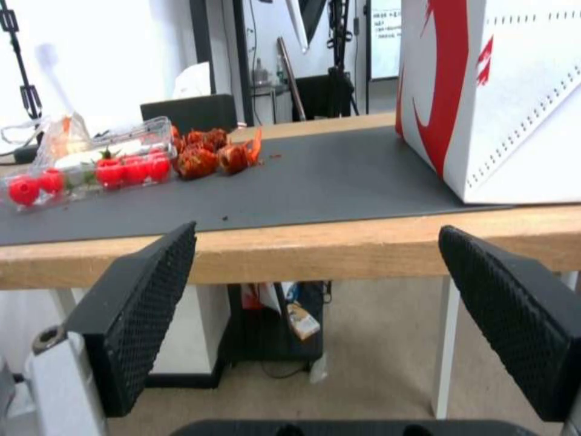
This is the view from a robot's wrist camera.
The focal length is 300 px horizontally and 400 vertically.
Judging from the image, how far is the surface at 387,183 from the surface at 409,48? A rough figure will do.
The straight-line distance between the surface at 387,183 and the surface at 409,48 is 12 cm.
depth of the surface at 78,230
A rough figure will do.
The camera sees the surface at 78,230 at a depth of 28 cm.
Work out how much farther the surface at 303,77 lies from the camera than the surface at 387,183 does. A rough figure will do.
Depth-wise, the surface at 303,77 exceeds the surface at 387,183 by 245 cm.
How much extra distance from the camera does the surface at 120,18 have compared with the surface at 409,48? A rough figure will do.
In this image, the surface at 120,18 is behind the surface at 409,48 by roughly 51 cm.
